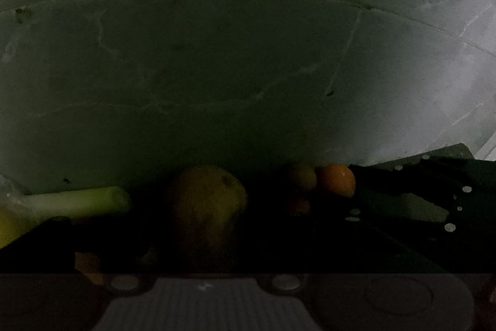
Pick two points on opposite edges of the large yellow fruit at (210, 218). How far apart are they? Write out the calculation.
Physical span ≈ 3.4 cm
Edges: (175, 225), (239, 213)
Span in pixels = sqrt((239 - 175)^2 + (225 - 213)^2) = 65 px
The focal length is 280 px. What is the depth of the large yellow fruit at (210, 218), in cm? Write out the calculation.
Depth = focal length * physical span / span in pixels = 280 * 3.4 / 65 = 14.6 cm
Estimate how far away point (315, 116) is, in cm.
14.9
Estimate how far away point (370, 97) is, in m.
0.15
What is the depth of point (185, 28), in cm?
9.4
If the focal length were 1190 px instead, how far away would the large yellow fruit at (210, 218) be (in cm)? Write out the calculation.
Depth = focal length * physical span / span in pixels = 1190 * 3.4 / 65 = 62.2 cm
